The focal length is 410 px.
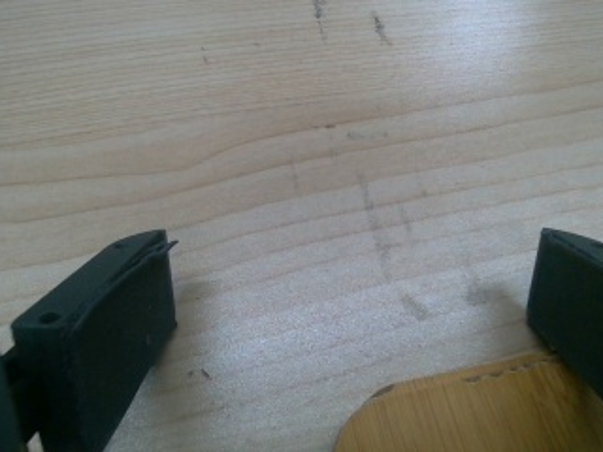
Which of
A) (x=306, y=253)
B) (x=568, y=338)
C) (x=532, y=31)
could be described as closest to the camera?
(x=568, y=338)

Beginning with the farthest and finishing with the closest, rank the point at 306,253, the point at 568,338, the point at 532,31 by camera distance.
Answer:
the point at 532,31
the point at 306,253
the point at 568,338

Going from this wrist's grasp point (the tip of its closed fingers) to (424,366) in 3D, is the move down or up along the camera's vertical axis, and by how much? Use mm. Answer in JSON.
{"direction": "down", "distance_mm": 25}

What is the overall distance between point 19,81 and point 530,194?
0.547ft

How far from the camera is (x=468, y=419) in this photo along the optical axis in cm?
8.1

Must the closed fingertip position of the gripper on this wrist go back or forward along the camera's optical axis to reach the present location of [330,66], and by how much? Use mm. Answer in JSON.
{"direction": "forward", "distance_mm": 26}

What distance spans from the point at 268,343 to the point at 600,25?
0.536 feet

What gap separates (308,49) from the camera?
0.143m

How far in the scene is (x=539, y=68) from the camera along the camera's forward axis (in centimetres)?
13.8

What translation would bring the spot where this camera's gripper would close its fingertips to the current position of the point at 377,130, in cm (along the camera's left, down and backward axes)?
(-1.2, -3.7, -1.3)

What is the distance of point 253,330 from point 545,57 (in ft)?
0.441

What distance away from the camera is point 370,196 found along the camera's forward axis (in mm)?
115

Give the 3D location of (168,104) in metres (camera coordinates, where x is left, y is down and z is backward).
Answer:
(0.043, -0.039, -0.133)

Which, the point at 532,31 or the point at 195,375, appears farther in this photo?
the point at 532,31

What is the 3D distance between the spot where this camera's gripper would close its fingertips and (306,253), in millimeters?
12

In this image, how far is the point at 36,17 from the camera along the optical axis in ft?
0.504

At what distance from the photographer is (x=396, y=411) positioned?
82 millimetres

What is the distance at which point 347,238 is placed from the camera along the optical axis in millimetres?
109

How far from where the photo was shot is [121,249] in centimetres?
7.8

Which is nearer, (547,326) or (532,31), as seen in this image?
(547,326)

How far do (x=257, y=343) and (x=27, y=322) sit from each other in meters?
0.051

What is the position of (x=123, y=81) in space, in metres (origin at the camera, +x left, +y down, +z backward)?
(0.060, -0.048, -0.138)

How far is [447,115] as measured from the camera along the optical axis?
12.9 centimetres

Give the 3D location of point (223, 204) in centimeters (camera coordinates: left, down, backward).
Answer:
(2.2, -0.6, -11.5)

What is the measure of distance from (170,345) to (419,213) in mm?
73

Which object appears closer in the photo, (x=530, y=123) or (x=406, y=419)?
(x=406, y=419)

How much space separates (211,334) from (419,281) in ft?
0.174
